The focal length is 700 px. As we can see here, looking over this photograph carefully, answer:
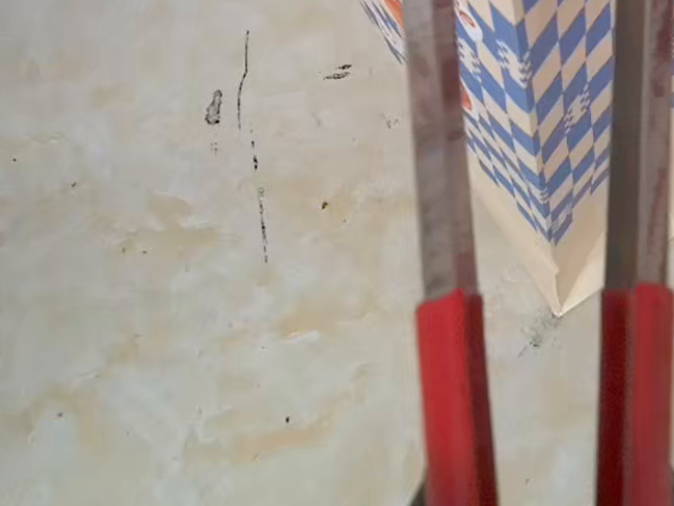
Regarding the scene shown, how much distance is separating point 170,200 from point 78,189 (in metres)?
0.058

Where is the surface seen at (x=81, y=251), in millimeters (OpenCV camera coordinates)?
(-132, -6, 449)

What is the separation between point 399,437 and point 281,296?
94 millimetres

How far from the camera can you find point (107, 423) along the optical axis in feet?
1.355

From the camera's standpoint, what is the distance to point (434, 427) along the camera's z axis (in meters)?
0.071

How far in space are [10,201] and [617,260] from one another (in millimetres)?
458

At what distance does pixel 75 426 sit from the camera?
41.8 centimetres

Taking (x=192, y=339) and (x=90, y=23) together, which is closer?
(x=192, y=339)

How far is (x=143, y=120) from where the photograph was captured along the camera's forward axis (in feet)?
1.525

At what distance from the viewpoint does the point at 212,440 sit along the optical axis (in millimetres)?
392

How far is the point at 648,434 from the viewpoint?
63 millimetres

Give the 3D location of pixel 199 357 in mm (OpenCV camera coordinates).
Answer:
(-62, 46, 407)

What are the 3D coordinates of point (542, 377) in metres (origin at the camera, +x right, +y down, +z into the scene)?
(0.101, 0.057, 0.342)

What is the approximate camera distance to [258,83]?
17.58 inches

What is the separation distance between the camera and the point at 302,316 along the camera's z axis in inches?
15.52

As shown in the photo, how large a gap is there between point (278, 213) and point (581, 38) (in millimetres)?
271

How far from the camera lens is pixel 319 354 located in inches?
15.17

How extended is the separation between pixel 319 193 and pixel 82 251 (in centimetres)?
13.3

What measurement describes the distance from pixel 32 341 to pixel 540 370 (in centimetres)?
26.8
